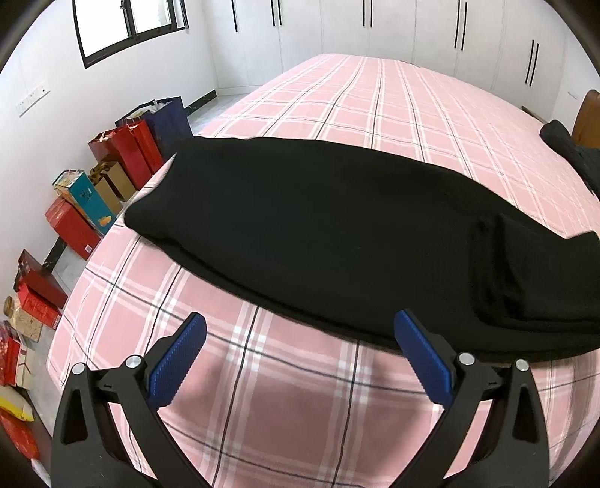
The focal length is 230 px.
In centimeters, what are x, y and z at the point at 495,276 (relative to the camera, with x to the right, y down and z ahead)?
(18.6, 2.9, 15.7)

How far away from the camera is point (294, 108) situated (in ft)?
1.330

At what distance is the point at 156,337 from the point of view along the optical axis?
6.17 inches

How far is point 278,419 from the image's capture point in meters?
0.126

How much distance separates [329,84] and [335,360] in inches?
25.77

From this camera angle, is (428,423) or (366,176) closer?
(428,423)

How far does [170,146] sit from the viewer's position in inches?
48.70

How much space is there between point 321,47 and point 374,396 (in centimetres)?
227.9

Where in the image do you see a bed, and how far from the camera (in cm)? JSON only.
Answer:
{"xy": [394, 98], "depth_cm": 47.3}

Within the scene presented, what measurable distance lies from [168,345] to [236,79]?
2673mm

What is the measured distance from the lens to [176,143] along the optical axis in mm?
1270

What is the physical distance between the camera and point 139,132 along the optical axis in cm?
100.8

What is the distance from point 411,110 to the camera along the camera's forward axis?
42.5 cm

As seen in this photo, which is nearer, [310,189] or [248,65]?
[310,189]

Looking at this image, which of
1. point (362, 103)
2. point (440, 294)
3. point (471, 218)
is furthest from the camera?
point (362, 103)

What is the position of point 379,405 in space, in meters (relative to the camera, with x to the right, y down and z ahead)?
(0.060, 0.119, 0.134)

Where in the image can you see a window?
[127, 26]

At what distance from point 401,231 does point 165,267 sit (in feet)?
0.752

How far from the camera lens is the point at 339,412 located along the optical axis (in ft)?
0.428
